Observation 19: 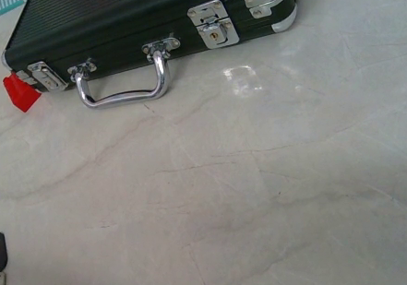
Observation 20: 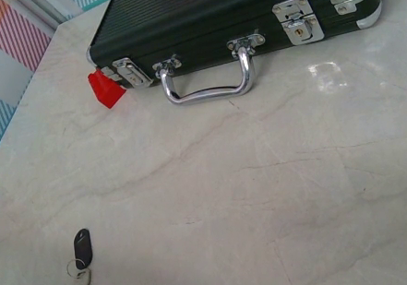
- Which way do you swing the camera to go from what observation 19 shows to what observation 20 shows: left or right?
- Left
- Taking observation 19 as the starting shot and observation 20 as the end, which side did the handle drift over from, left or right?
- Left
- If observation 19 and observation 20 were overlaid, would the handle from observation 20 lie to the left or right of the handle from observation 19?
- Right
